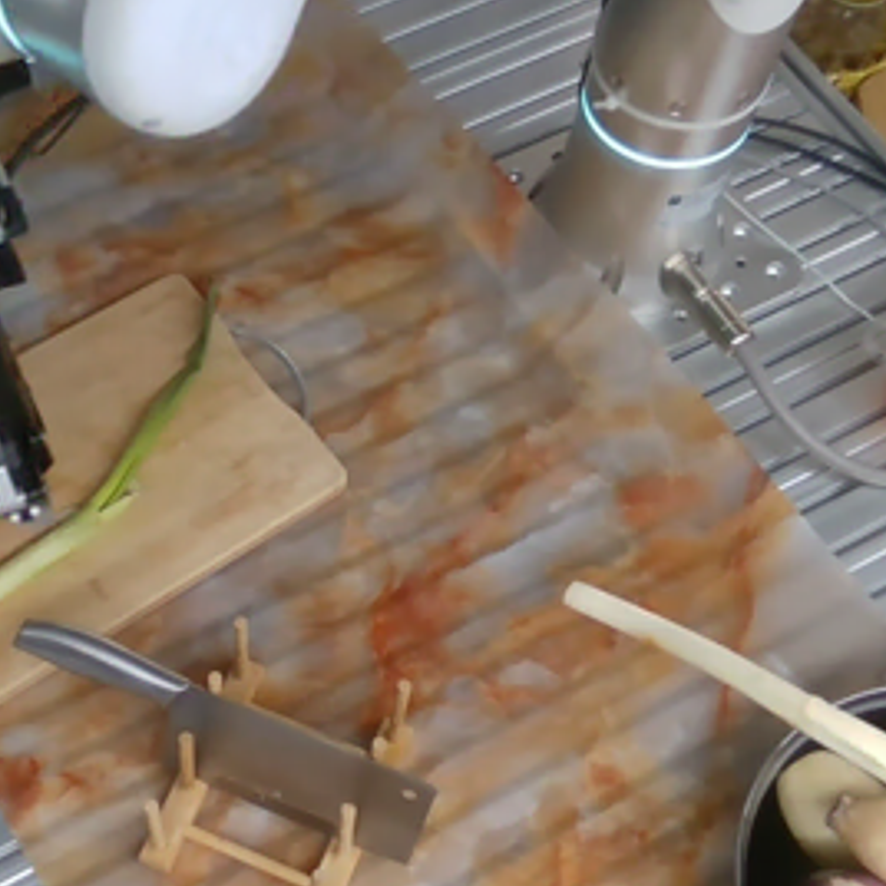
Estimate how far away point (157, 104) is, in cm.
58.1
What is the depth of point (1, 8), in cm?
60.0
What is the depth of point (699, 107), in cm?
103.6
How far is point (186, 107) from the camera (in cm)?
58.9
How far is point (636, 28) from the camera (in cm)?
101.2
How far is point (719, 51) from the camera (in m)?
0.991
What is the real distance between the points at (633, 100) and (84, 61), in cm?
58.3
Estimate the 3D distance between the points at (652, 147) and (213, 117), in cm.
56.1
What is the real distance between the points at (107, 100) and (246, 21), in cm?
6.1
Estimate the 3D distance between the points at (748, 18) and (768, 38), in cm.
3.6
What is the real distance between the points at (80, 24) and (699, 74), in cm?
57.5
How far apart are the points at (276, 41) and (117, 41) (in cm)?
7.3
